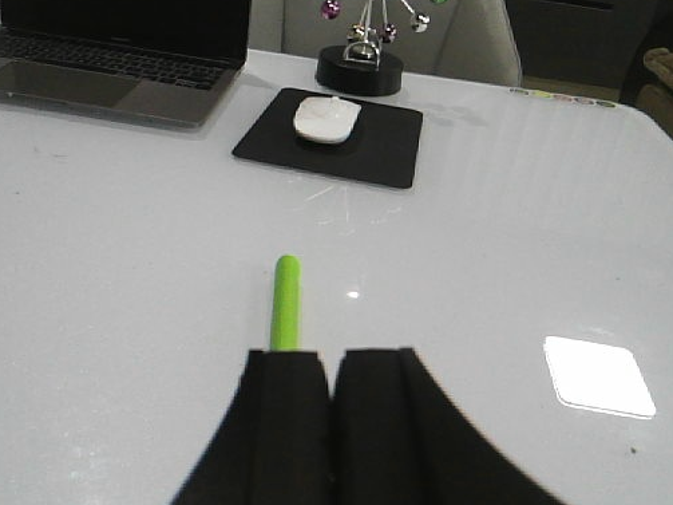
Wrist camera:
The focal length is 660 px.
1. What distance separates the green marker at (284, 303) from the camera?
39.1 centimeters
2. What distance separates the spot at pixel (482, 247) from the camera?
50.4 centimeters
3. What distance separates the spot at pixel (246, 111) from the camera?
67.6 centimeters
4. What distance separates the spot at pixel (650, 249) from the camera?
53.6 centimeters
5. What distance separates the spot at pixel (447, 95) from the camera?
81.1 centimeters
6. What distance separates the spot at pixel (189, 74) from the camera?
72.1 centimeters
